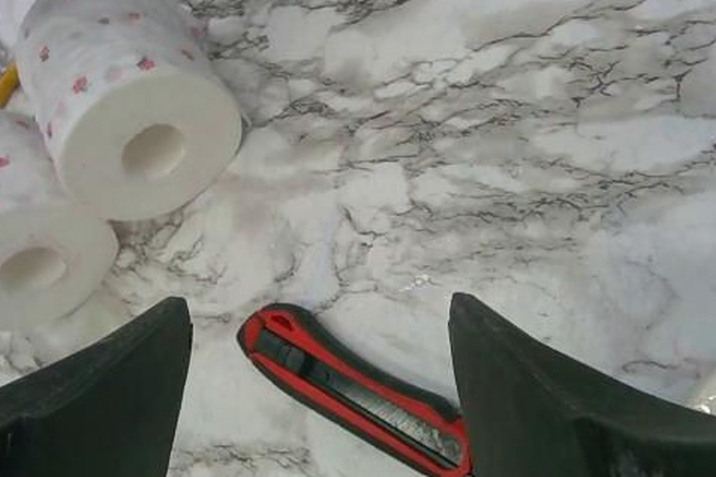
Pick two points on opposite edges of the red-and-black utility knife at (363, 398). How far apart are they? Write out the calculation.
Physical size ~ 3.1 cm
Edge pixels: (346, 427), (382, 370)
Apparent size = sqrt((382 - 346)**2 + (427 - 370)**2) = 67 px
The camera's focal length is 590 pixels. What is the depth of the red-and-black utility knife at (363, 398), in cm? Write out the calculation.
Depth = focal length * physical size / apparent size = 590 * 3.1 / 67 = 27.3 cm
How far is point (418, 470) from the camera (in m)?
0.255
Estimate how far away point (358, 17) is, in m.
0.356
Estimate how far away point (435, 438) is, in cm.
25.5
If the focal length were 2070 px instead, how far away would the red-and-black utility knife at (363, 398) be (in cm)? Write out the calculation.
Depth = focal length * physical size / apparent size = 2070 * 3.1 / 67 = 95.8 cm
